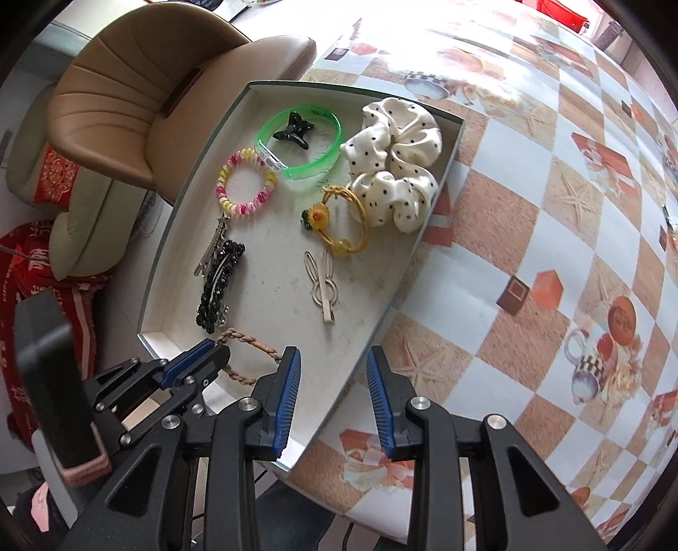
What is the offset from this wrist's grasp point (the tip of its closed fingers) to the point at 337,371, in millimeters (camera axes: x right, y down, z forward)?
(3, 25, 60)

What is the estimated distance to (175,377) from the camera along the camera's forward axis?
0.156 meters

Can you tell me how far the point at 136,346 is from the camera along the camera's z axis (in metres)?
1.102

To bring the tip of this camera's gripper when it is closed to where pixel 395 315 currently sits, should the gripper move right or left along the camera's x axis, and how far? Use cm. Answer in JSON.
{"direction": "right", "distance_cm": 4.5}

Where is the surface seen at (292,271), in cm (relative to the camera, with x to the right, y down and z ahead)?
(-3.1, -1.4, 20.1)

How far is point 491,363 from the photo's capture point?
0.523 ft

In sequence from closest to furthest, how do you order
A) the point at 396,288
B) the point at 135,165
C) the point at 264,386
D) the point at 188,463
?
the point at 188,463
the point at 264,386
the point at 396,288
the point at 135,165

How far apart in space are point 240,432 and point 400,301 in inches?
5.60

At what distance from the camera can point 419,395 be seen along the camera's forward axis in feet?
0.570

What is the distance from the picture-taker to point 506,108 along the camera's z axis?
0.154 metres

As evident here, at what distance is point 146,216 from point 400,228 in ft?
4.736

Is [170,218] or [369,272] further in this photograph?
[170,218]

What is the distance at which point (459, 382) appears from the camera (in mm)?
166

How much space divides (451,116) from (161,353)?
329 mm

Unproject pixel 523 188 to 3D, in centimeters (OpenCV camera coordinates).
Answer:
(15.1, -8.0, 15.4)

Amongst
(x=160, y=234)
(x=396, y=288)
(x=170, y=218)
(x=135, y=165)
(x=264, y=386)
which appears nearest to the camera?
(x=264, y=386)

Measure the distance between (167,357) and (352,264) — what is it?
20.4 centimetres

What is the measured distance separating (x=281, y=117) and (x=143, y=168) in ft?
1.727

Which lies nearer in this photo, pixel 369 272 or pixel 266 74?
pixel 369 272

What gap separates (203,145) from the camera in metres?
0.410

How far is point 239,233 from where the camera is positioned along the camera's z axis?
0.712ft

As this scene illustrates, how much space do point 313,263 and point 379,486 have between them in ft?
0.650

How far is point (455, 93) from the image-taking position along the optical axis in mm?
169

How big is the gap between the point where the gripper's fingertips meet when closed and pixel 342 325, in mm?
61

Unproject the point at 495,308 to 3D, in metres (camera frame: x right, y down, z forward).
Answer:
(0.118, 0.014, 0.161)

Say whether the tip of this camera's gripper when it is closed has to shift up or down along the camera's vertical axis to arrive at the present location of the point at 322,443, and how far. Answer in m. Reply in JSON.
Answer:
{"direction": "down", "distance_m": 0.094}

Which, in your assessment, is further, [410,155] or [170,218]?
[170,218]
